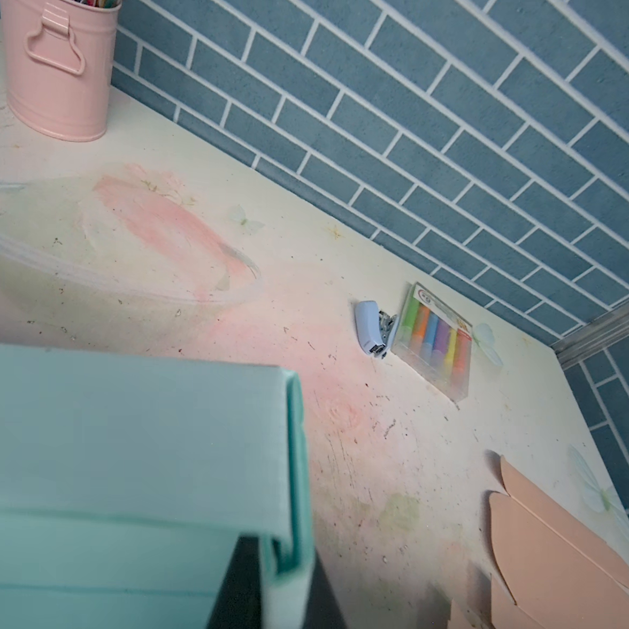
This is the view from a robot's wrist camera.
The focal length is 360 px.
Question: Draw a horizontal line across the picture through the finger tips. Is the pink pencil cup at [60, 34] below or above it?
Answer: The pink pencil cup at [60, 34] appears above the finger tips in the picture.

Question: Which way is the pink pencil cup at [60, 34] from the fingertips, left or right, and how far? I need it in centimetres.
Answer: Lining my fingers up with the pink pencil cup at [60, 34] takes a sideways move of 17.5 cm left.

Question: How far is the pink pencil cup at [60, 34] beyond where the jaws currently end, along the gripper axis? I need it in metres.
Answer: Projected onto the approach axis, the distance from the fingertips to the pink pencil cup at [60, 34] comes to 0.323 m.

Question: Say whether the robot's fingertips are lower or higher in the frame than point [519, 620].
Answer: In the frame, the robot's fingertips appear higher than point [519, 620].

